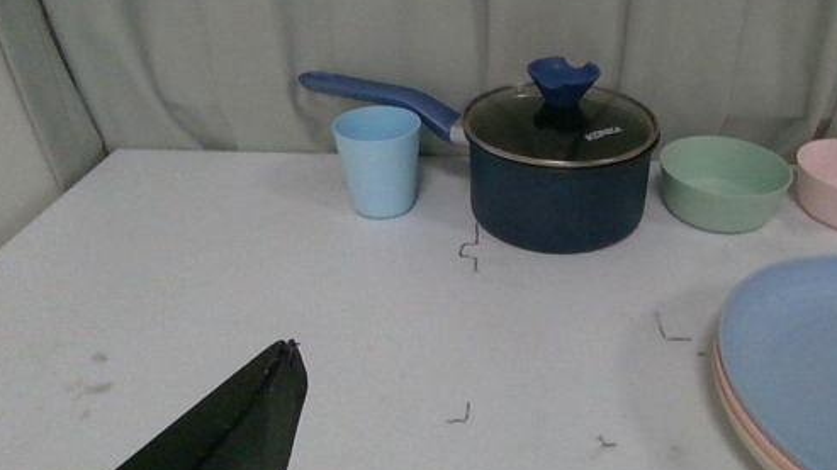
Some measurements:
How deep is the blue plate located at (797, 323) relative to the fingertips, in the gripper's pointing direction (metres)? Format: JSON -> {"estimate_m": 0.296}
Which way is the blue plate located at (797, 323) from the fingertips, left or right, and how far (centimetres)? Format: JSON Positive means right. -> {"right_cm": 20.0}
